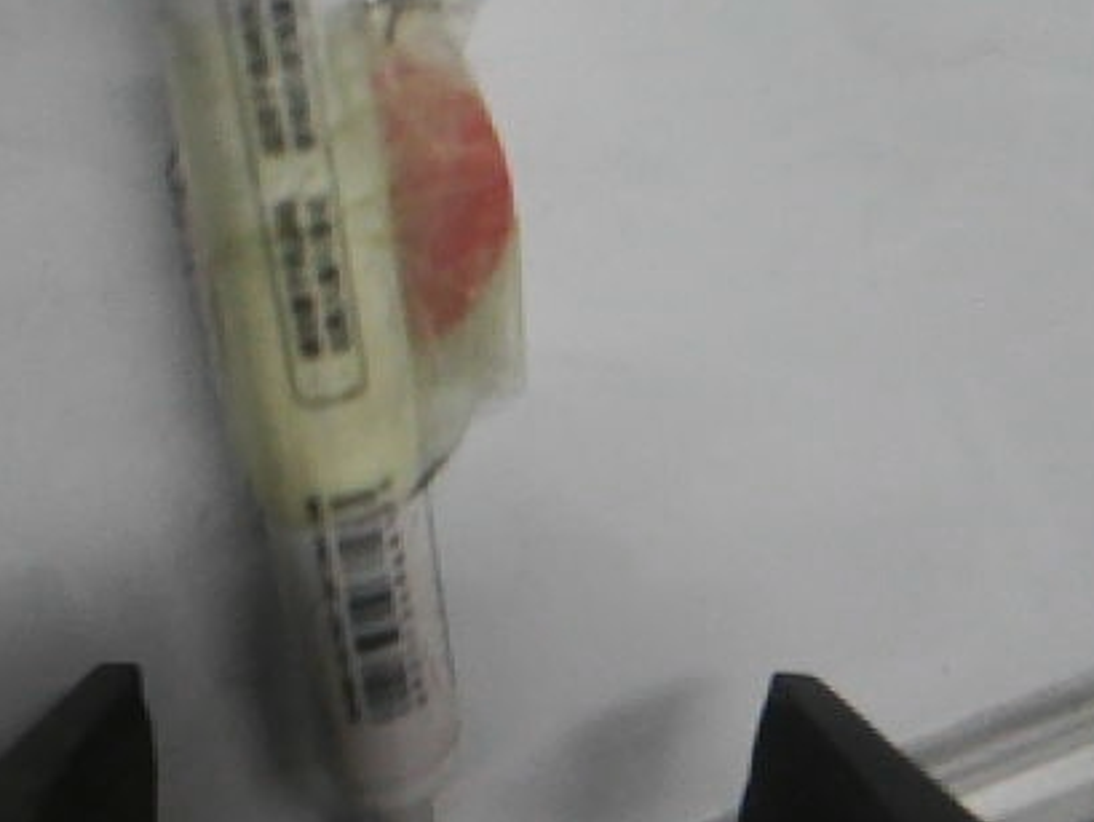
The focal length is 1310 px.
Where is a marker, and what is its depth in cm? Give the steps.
Location: (279, 135)
Edge pixels: (220, 381), (414, 354)
Span in pixels = √((414 - 220)² + (381 - 354)²) = 196 px
Real span ≈ 1.5 cm
Distance = focal length × real span / span in pixels = 1310 × 1.5 / 196 = 10.0 cm
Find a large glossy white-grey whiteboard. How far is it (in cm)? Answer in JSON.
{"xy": [910, 172], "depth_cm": 13.4}
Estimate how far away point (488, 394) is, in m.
0.130
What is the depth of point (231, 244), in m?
0.096
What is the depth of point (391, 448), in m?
0.104
